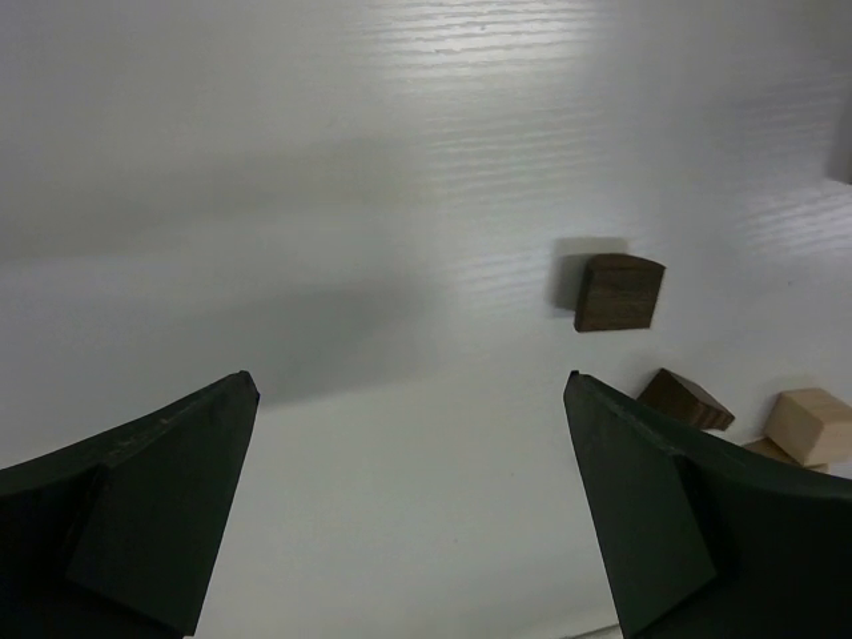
From the viewpoint of this photo, the dark block at x=619, y=292 is 0.22 m away.
Depth-wise, along the approach, the tan cube at x=808, y=422 lies in front of the fingers by 0.05 m.
Horizontally, the tan cube at x=808, y=422 is offset from the gripper to the right.
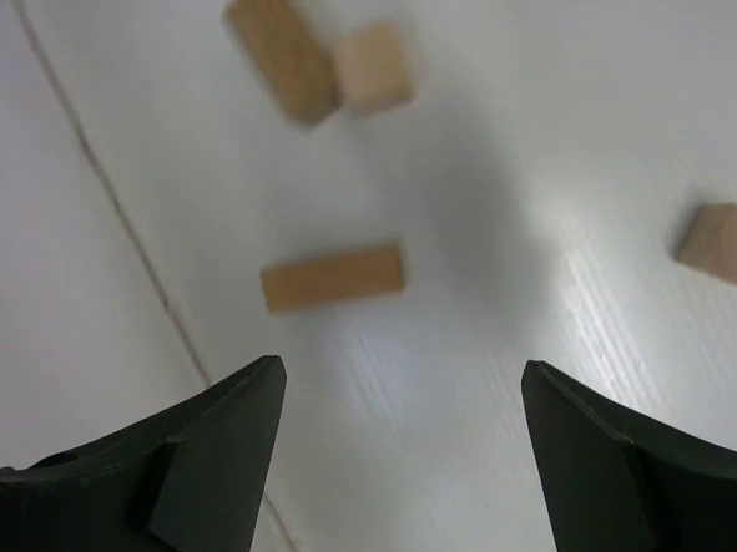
From the viewpoint of this photo, the small cube at x=736, y=243 is 0.21 m away.
Horizontally, the small cube at x=736, y=243 is offset from the gripper to the right.
